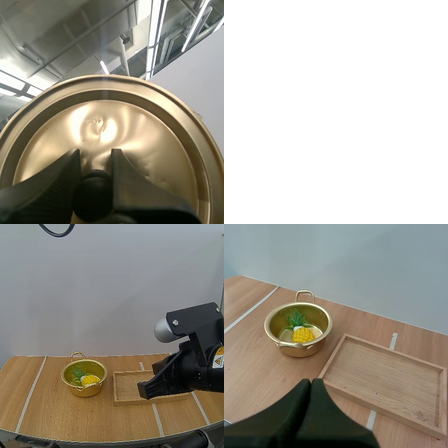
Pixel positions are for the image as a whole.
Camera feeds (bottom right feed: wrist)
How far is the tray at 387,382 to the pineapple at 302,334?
About 226 mm.
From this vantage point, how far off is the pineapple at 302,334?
About 432 mm.
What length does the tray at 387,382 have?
About 260 mm.
